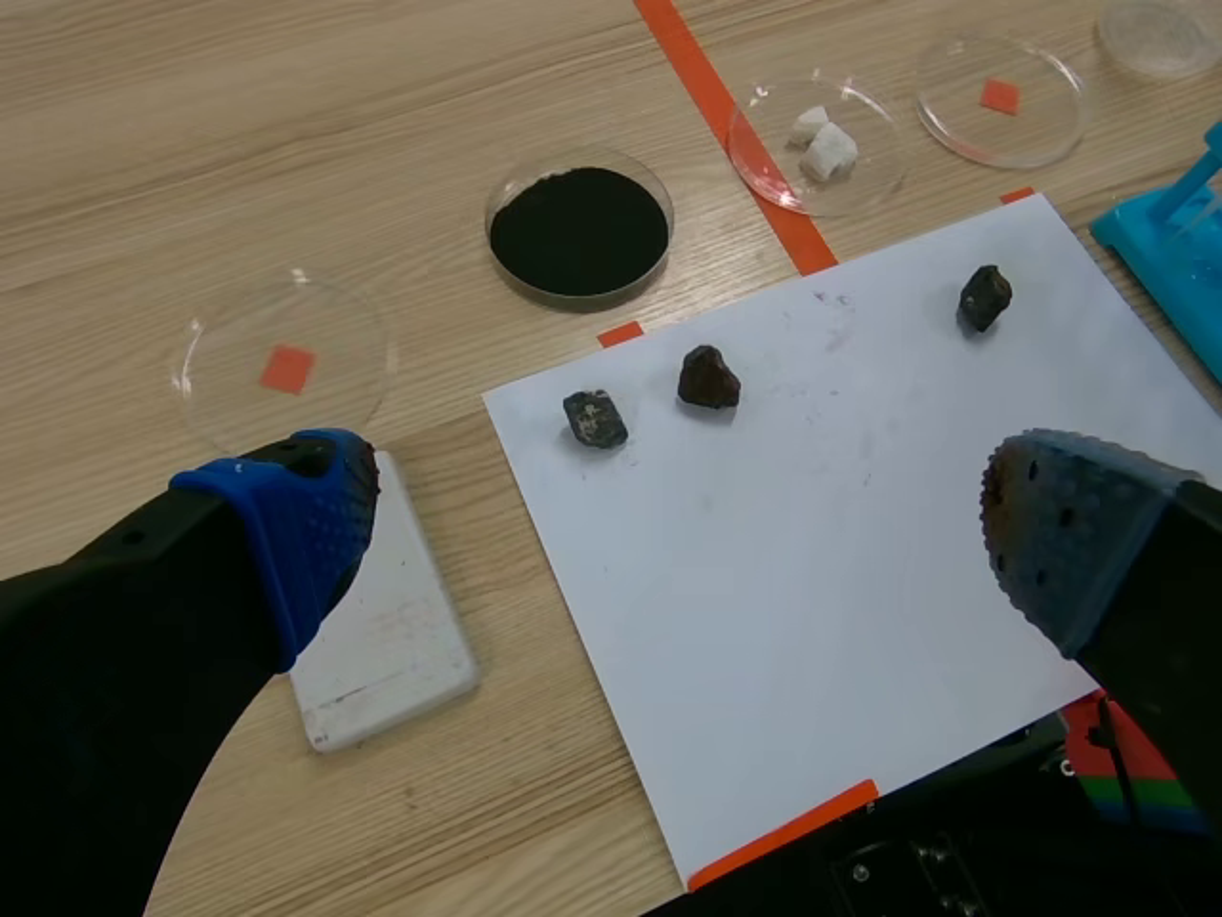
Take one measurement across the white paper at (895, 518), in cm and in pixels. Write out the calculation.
Actual span ≈ 21.1 cm
Endpoints: (796, 281), (988, 741)
Span in the image = √((988 − 796)² + (741 − 281)²) = 498 px
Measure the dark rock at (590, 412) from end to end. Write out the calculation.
Actual span ≈ 2.6 cm
Endpoints: (581, 392), (608, 447)
Span in the image = √((608 − 581)² + (447 − 392)²) = 61 px
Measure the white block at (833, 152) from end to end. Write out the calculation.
Actual span ≈ 2.6 cm
Endpoints: (816, 179), (845, 134)
Span in the image = √((845 − 816)² + (179 − 134)²) = 54 px
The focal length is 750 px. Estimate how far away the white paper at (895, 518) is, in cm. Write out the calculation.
Distance from the camera = focal length × actual span / span in the image = 750 × 21.1 / 498 = 31.8 cm
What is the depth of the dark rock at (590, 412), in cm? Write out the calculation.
Distance from the camera = focal length × actual span / span in the image = 750 × 2.6 / 61 = 32.0 cm
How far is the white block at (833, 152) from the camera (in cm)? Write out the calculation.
Distance from the camera = focal length × actual span / span in the image = 750 × 2.6 / 54 = 36.1 cm
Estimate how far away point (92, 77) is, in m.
0.392
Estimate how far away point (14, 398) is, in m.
0.321
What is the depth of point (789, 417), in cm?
32.7
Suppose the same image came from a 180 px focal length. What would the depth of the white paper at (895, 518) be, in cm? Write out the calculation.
Distance from the camera = focal length × actual span / span in the image = 180 × 21.1 / 498 = 7.6 cm
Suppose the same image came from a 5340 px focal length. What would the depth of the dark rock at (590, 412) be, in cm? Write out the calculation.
Distance from the camera = focal length × actual span / span in the image = 5340 × 2.6 / 61 = 227.6 cm
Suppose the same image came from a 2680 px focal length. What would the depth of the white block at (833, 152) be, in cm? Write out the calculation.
Distance from the camera = focal length × actual span / span in the image = 2680 × 2.6 / 54 = 129.0 cm
